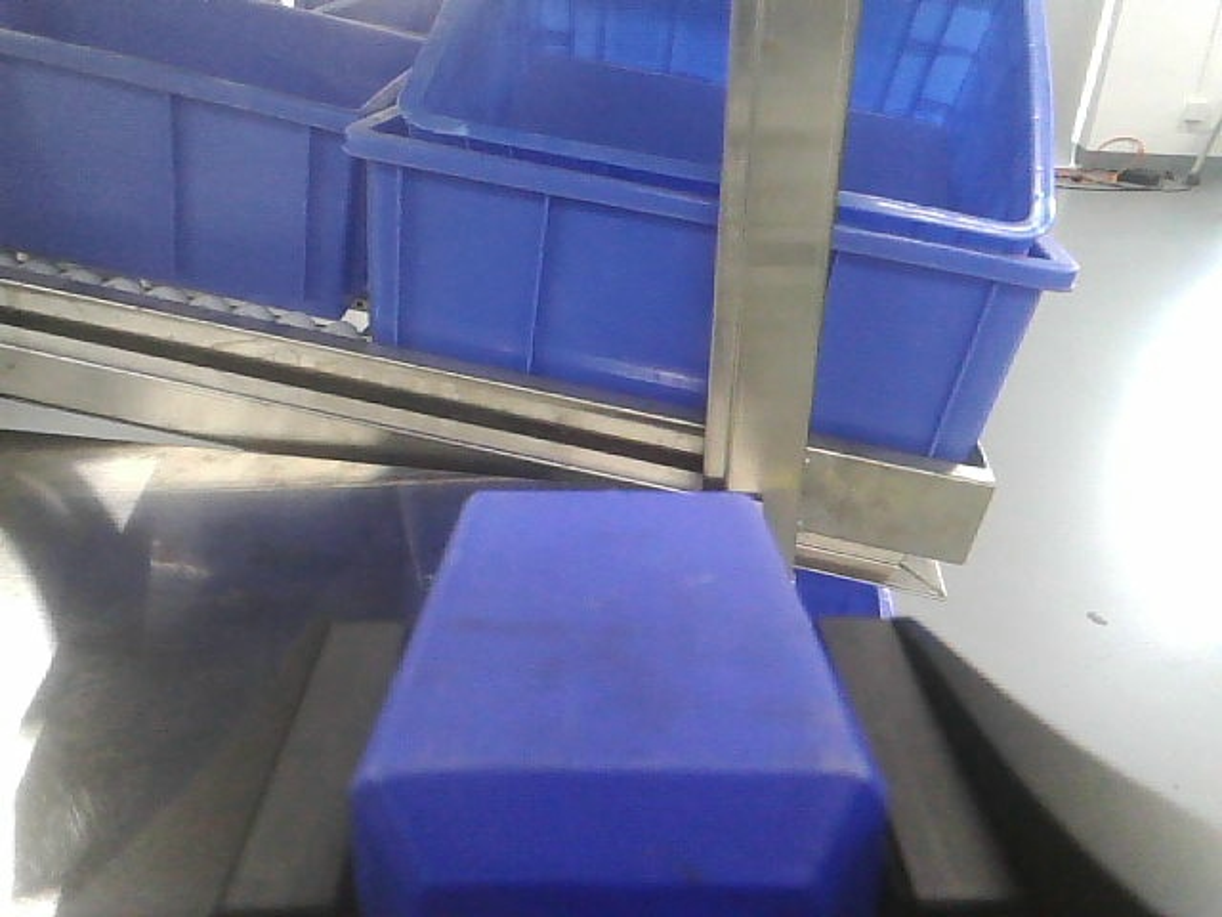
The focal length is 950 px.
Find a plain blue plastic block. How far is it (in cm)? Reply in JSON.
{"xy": [617, 734], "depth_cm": 7.7}
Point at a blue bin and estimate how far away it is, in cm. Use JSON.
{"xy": [172, 134], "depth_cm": 68.9}
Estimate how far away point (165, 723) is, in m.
0.436
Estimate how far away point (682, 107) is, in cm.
85.5
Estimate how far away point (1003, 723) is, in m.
0.087
